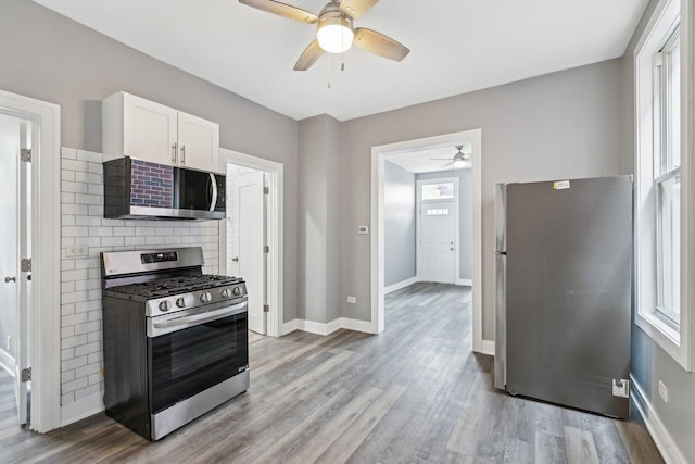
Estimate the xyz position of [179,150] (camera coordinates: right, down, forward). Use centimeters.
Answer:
(-138, -67, 271)

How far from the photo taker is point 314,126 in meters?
4.38

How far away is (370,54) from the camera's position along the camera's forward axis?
2883 millimetres

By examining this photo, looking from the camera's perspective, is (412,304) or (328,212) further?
(412,304)

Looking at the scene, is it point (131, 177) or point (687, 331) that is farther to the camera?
point (131, 177)

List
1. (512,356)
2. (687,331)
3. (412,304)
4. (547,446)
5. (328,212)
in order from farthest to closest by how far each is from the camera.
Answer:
(412,304)
(328,212)
(512,356)
(547,446)
(687,331)

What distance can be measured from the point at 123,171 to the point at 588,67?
4.04 metres

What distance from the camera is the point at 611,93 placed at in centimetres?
298

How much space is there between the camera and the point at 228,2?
2219 mm

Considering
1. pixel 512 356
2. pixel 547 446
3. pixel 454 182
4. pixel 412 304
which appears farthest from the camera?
pixel 454 182

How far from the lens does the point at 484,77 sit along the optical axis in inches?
130

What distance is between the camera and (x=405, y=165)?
761 centimetres

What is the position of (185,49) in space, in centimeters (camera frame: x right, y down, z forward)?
(-136, -153, 276)

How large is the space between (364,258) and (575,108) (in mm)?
2772

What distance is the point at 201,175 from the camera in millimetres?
2766

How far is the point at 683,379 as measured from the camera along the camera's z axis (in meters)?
1.76

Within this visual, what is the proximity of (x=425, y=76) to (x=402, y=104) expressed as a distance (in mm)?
742

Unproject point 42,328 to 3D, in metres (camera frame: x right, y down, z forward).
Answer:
(-2.02, 0.64, 2.18)

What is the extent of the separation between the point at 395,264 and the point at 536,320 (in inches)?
194

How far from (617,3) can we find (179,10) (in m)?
3.01

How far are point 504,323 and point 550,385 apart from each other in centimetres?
53

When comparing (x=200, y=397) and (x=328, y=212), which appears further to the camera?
(x=328, y=212)

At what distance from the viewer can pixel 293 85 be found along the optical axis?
345cm
